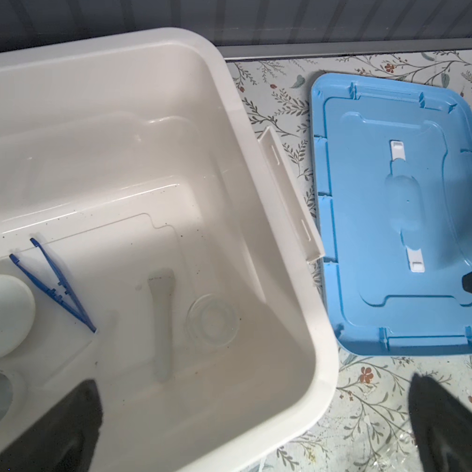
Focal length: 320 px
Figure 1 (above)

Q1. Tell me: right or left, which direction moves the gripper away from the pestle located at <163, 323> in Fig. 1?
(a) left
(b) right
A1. (b)

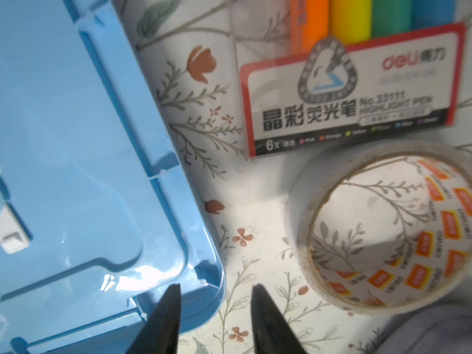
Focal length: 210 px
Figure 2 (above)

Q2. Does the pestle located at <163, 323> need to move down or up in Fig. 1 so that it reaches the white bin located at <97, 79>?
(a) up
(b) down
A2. (a)

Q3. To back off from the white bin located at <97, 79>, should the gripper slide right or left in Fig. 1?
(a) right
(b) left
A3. (a)

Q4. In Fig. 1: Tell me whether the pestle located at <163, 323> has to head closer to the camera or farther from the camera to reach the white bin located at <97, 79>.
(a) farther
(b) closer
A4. (b)

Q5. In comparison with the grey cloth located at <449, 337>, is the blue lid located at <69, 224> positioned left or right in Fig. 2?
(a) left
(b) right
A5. (a)

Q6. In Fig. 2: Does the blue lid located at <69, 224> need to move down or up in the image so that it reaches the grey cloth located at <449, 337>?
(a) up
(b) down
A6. (b)

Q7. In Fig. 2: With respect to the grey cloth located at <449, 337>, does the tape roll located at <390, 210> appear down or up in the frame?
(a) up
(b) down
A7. (a)

